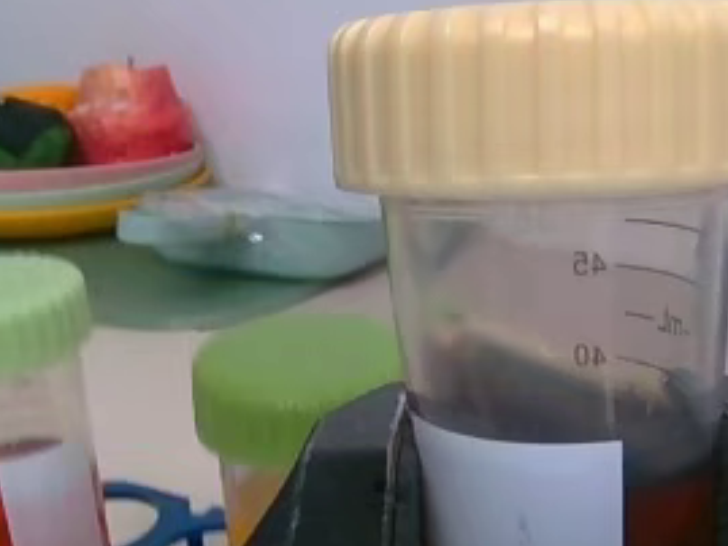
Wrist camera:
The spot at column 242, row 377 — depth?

6.4 inches

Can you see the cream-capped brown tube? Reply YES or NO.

YES

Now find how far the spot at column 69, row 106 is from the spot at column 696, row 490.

29.1 inches

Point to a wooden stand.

I can't find the wooden stand in this picture.

